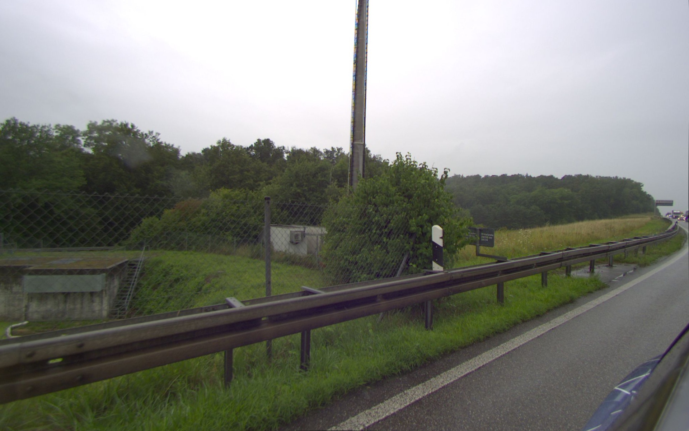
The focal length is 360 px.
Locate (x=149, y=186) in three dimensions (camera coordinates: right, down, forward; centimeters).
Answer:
(-2968, -375, 5545)

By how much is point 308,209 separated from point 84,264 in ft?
73.6

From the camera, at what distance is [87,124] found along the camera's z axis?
6780 centimetres

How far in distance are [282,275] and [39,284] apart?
1453 cm

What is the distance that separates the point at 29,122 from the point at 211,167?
27.0 meters

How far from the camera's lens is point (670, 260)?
1186 centimetres

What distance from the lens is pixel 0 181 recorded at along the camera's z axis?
46.8 metres

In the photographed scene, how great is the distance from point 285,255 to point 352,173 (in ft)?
47.0

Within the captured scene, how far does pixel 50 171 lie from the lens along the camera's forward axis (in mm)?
51469

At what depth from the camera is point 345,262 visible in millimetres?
6977

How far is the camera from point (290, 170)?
145 ft

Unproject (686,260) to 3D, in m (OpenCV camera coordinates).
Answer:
(11.97, 1.63, 12.29)

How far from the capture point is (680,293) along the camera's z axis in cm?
687

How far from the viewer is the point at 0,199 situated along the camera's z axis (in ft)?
138

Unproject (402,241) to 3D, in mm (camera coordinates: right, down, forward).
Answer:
(974, 445, 5511)

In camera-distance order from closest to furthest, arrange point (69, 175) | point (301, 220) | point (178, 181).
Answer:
1. point (301, 220)
2. point (69, 175)
3. point (178, 181)

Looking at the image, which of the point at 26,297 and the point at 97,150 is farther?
the point at 97,150

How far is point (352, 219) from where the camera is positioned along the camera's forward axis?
21.6 feet

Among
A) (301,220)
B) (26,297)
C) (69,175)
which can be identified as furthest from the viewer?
(69,175)

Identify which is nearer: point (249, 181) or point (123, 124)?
point (123, 124)

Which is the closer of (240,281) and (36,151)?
(240,281)

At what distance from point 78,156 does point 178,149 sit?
19.5 m

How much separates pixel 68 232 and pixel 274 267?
3953cm
